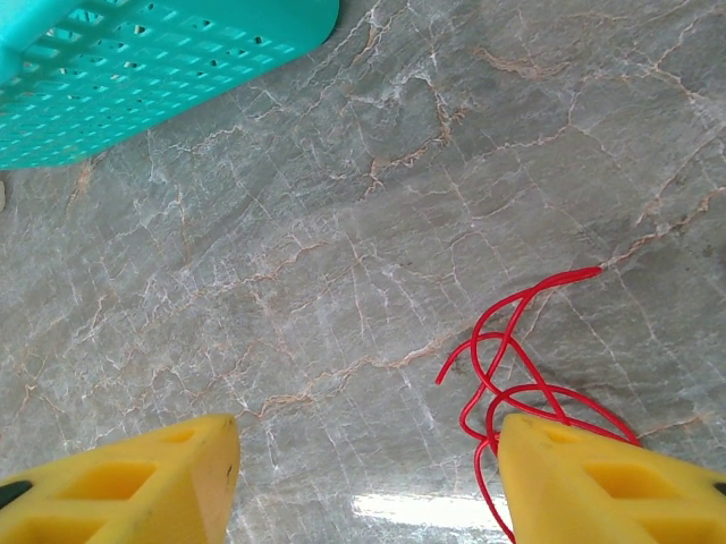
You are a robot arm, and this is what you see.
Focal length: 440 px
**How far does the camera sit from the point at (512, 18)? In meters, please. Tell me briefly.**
Looking through the camera, the point at (512, 18) is about 0.14 m away.

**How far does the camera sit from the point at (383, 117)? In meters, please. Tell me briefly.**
Looking through the camera, the point at (383, 117) is about 0.16 m away.

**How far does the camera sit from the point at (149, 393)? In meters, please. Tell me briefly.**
Looking through the camera, the point at (149, 393) is about 0.23 m away.

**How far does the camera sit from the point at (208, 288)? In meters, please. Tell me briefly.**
Looking through the camera, the point at (208, 288) is about 0.21 m away.

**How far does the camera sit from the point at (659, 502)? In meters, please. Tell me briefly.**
Looking through the camera, the point at (659, 502) is about 0.06 m away.

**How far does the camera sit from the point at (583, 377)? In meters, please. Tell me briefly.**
Looking through the camera, the point at (583, 377) is about 0.13 m away.

